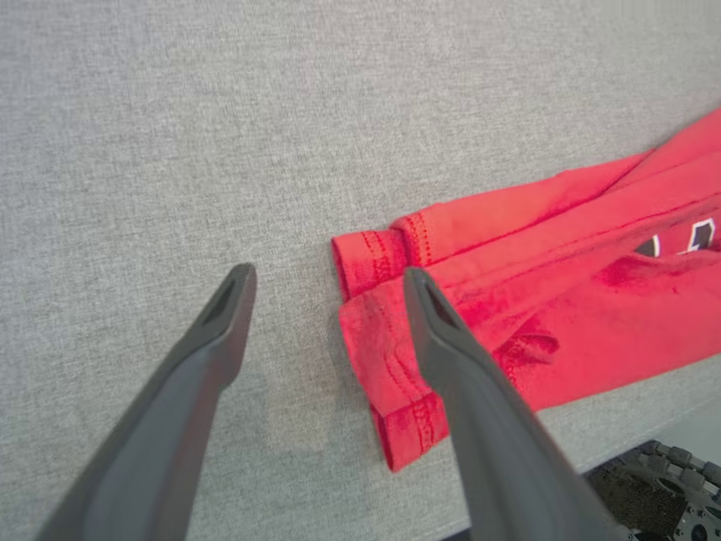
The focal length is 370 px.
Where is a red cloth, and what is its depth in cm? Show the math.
Position in the image: (589, 314)
Endpoints: (557, 175), (631, 382)
Span in the image = √((631 − 557)² + (382 − 175)²) = 220 px
True span ≈ 10.4 cm
Depth = focal length × true span / span in the image = 370 × 10.4 / 220 = 17.5 cm
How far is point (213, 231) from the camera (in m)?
0.145
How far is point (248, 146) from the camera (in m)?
0.155
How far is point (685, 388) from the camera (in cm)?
19.3
